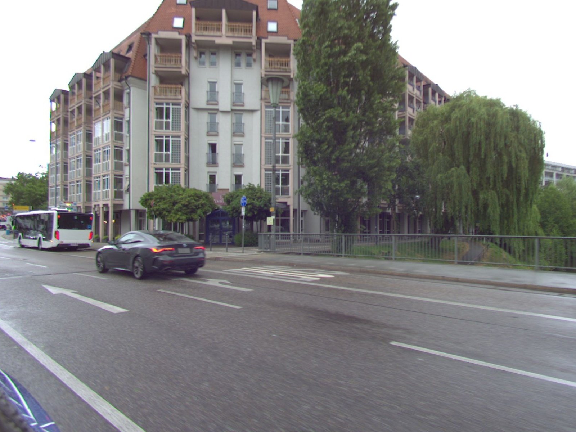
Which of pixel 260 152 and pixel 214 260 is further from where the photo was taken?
pixel 260 152

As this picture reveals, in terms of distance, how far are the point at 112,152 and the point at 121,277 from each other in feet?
93.0

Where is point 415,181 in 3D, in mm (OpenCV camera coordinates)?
(11031, -2912, 30678)

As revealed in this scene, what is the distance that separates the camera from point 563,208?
169 feet

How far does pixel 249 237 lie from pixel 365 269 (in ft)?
57.0

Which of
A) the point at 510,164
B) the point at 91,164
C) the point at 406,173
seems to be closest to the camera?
the point at 406,173

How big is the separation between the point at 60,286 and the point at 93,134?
3439 cm

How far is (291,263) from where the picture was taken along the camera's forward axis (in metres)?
13.9

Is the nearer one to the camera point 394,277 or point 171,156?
point 394,277

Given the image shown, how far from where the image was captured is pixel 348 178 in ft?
68.7

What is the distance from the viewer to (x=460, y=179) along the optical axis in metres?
30.1

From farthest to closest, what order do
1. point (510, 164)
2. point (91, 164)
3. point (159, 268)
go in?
point (91, 164), point (510, 164), point (159, 268)

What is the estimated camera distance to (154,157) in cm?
3151

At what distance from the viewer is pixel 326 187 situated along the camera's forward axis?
2052 cm

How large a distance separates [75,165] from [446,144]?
1576 inches

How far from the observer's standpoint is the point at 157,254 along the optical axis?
9.72m

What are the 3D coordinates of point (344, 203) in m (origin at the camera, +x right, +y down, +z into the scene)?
(3.37, -0.70, 21.16)

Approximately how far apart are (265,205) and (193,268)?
1762cm

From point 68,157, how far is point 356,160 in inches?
1701

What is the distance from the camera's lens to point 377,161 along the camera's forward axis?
20710 mm

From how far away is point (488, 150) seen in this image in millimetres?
29857

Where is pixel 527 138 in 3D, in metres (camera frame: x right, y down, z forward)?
(21.02, -6.61, 30.62)

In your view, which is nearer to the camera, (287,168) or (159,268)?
(159,268)
